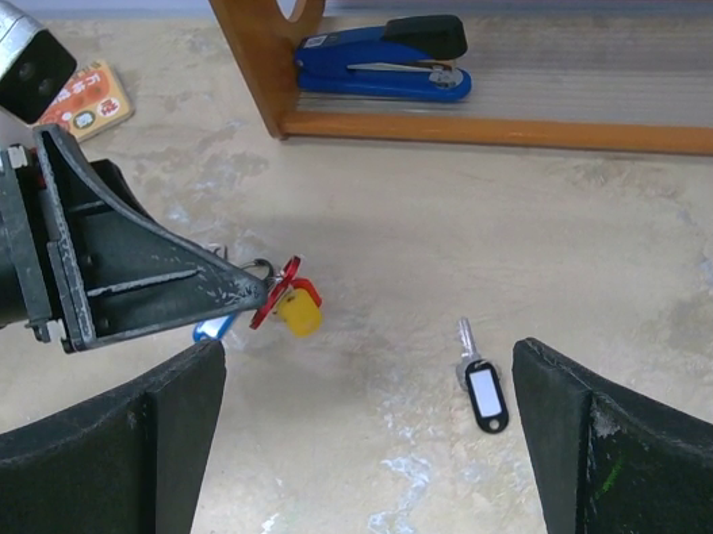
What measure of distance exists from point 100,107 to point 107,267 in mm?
348

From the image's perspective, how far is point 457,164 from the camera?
1.443ft

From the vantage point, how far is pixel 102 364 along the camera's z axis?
1.339ft

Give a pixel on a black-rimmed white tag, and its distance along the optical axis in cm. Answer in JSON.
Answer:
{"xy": [485, 392], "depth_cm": 34.6}

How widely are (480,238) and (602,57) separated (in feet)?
0.689

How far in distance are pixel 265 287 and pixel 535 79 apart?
335 mm

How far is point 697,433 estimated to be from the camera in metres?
0.078

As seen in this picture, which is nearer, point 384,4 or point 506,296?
point 506,296

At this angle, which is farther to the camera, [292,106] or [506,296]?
[292,106]

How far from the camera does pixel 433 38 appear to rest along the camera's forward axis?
0.422 metres

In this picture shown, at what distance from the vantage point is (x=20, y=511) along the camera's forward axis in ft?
0.208

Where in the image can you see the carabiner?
(276, 291)

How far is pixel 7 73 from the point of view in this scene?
0.803ft

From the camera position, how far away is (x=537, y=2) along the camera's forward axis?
0.504 metres

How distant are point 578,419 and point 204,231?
1.284ft

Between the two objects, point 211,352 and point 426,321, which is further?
point 426,321

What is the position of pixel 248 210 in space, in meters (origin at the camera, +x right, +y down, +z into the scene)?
(-0.091, -0.047, 0.452)

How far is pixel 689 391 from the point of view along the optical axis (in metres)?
0.333

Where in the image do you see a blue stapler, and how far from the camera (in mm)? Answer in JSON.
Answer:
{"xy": [383, 60], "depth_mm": 446}

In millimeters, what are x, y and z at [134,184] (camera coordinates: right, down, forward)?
(-199, -74, 484)
